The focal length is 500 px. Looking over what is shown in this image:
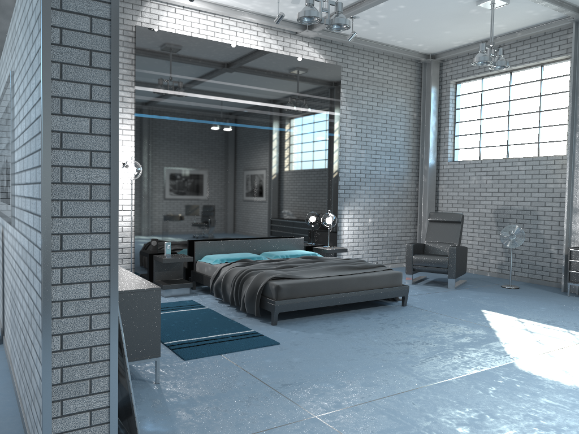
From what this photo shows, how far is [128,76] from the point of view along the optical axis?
6.63m

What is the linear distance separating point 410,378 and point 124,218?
4.46 meters

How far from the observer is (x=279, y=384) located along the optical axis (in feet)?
11.6

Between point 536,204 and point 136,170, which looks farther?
point 536,204

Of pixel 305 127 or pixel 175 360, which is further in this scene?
pixel 305 127

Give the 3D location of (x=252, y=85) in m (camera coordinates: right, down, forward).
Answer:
(-0.55, -1.96, 7.47)

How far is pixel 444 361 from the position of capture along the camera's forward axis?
411 centimetres

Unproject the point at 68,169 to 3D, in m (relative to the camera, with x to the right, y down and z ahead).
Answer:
(-0.94, -0.20, 2.13)

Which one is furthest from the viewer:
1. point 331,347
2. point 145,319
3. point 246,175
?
point 246,175

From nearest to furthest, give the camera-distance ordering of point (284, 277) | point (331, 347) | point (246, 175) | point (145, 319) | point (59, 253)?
point (59, 253), point (145, 319), point (331, 347), point (284, 277), point (246, 175)

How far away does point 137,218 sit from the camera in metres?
6.64

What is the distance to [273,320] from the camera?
16.8ft

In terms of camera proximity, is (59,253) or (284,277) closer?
(59,253)

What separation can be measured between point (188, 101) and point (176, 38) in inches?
33.2

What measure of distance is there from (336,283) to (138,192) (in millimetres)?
2925

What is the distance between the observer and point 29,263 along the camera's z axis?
2.56 m

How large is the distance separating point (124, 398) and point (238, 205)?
4.94 meters

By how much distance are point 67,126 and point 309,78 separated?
630cm

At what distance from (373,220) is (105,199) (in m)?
7.27

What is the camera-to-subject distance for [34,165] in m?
2.35

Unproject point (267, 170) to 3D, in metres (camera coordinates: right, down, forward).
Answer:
(-0.33, -0.71, 7.68)

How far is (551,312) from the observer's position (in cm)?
594

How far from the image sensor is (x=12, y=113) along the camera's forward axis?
3273mm
